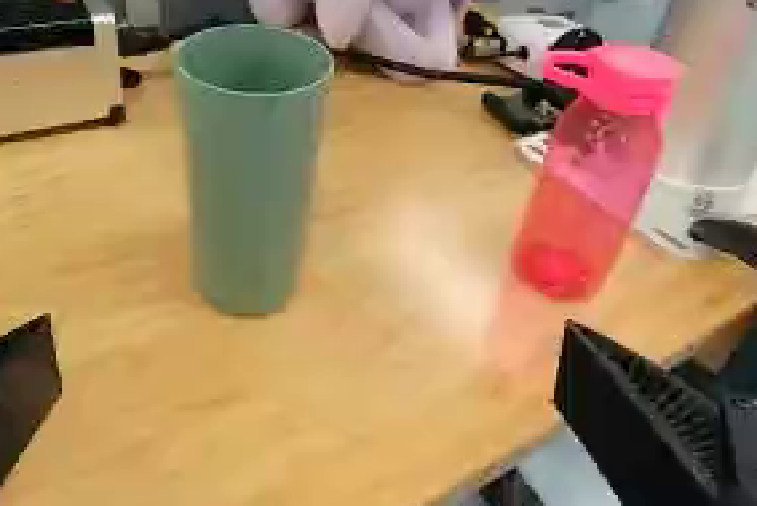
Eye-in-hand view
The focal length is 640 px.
### how wide would u say the green cup at (236, 258) is
Close to 69 mm.

### So how long's the green cup at (236, 258)?
Around 176 mm long.

### For this image, determine the depth of the green cup at (236, 258).
It's about 379 mm away.

